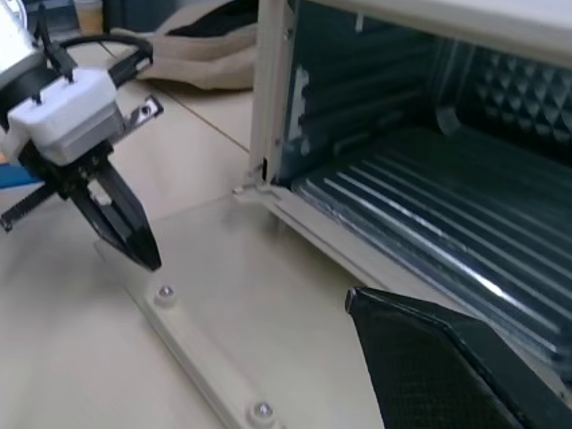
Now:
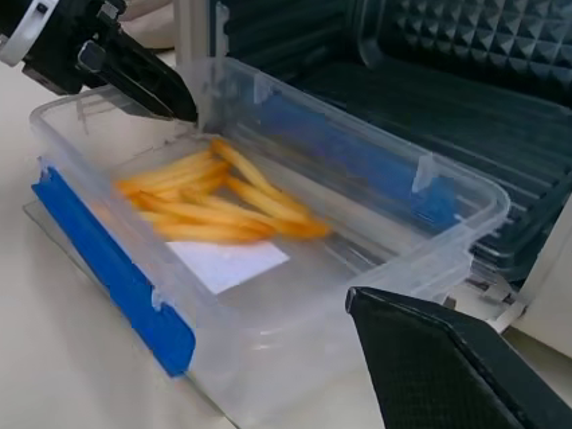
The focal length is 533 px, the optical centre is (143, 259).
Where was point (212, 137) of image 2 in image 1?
[279, 190]
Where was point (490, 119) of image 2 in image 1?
[565, 205]
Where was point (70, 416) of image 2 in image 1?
out of view
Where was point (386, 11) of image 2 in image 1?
[467, 82]
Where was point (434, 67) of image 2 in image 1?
[512, 142]
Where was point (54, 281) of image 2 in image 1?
[113, 314]
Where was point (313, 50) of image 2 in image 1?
[388, 114]
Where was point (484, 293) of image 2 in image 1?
hidden
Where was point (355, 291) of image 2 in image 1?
on the gripper
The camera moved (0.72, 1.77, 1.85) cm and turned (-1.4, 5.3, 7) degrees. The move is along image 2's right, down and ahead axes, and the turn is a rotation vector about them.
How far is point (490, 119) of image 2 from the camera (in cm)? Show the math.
In image 1: (565, 205)
Lens distortion: too large to triangulate
Depth by eye: about 35.6 cm
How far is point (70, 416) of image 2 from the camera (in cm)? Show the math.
In image 1: out of view, so can't triangulate
Depth by eye: about 25.3 cm
